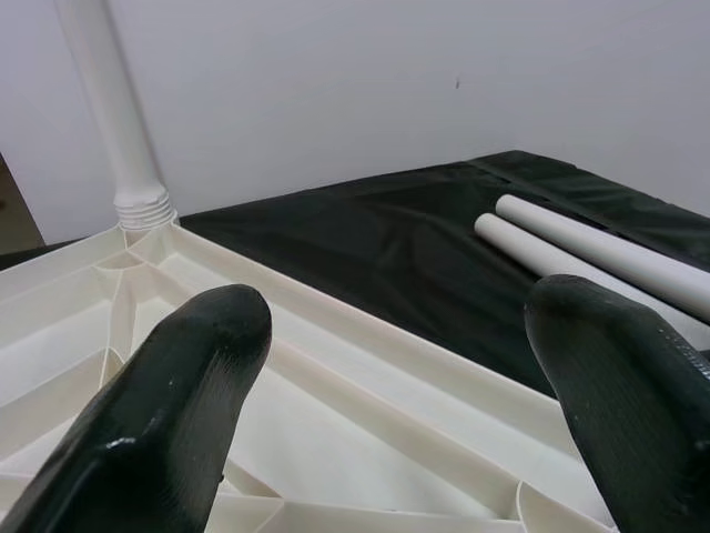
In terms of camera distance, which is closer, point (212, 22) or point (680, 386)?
point (680, 386)

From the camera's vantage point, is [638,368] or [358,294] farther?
[358,294]

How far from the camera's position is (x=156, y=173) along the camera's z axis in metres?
0.424

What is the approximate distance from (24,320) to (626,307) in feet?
1.174

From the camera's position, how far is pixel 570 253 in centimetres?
41.6

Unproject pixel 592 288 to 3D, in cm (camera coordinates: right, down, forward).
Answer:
(4.5, 0.5, 8.6)

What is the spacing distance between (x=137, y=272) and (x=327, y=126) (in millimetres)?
246

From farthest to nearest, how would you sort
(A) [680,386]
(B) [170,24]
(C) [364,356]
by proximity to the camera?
(B) [170,24] > (C) [364,356] > (A) [680,386]

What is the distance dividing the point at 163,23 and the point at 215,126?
92 mm

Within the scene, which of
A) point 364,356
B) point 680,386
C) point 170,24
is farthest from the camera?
point 170,24

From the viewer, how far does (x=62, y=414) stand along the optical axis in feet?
0.832

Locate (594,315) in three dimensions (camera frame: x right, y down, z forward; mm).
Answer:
(41, 9, 78)

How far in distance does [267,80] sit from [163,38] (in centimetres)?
9.5

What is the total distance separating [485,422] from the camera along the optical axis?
238mm

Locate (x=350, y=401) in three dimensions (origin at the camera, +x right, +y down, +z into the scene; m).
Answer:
(-0.004, 0.075, 0.247)

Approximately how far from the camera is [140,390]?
0.060 m

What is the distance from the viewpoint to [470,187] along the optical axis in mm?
562

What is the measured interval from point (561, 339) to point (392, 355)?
0.201m

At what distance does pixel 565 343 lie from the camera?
0.282 ft

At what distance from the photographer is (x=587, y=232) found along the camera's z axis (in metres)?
0.404

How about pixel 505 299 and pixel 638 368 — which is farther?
pixel 505 299

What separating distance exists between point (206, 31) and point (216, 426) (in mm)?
423

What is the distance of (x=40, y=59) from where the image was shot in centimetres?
36.3
